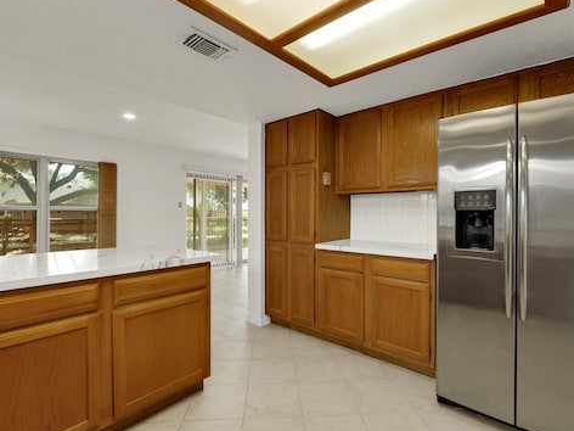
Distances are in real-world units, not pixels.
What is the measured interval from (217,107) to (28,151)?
9.86 feet

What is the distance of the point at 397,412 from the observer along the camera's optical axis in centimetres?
187

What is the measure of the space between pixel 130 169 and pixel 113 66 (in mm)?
3320

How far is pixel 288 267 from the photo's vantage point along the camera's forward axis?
320cm

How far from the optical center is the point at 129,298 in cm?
168

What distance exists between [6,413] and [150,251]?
42.1 inches

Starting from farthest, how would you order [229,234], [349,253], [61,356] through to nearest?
1. [229,234]
2. [349,253]
3. [61,356]

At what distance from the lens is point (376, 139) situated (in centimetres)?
290

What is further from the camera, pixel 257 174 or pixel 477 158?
pixel 257 174

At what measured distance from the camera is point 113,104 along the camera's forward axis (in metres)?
3.43

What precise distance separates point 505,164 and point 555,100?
14.5 inches

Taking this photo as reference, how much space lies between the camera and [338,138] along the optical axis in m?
3.20

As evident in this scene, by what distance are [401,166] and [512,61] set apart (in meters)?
1.02

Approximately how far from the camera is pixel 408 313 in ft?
7.69

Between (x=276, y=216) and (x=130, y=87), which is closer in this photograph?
(x=130, y=87)

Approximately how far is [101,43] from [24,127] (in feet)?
10.7

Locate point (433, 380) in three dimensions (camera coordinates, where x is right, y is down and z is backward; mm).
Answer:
(1073, 1204, -2224)

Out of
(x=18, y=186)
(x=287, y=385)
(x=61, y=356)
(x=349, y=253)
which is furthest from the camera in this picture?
(x=18, y=186)

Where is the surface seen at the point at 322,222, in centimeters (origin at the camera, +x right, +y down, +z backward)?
(36, 7, -305)

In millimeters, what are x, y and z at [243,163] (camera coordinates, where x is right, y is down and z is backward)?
(-955, -1153, -6924)

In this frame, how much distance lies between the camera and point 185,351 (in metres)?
1.95

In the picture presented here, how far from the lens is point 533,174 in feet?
5.19

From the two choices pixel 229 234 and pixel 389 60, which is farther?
pixel 229 234
